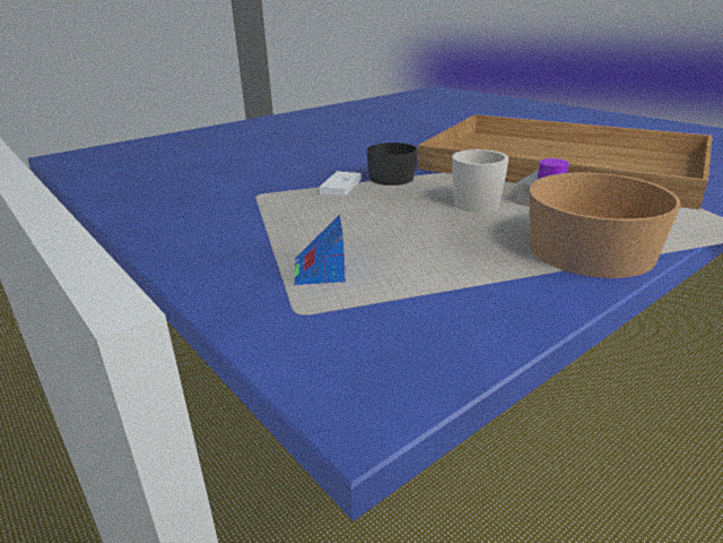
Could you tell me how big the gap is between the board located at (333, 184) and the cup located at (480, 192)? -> 5.3in.
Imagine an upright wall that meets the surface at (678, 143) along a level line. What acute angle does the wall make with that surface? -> 0°.
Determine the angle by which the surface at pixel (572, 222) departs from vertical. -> 6°.
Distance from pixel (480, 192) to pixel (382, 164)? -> 5.8in.
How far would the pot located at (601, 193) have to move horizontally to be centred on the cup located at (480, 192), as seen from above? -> 6.1in.
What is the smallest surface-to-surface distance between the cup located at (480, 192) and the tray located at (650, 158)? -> 2.6in.
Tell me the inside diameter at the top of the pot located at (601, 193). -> 4.8in.
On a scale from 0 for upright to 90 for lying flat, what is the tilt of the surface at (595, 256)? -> 7°.
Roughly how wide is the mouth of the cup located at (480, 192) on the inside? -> 2.1in.
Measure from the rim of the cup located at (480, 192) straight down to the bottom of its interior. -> 2.1in.
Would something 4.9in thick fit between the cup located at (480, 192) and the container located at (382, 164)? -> Nope.
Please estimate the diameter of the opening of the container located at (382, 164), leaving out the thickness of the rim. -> 2.5in.
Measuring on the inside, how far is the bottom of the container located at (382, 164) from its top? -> 1.4in.
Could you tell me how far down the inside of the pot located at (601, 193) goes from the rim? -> 2.0in.
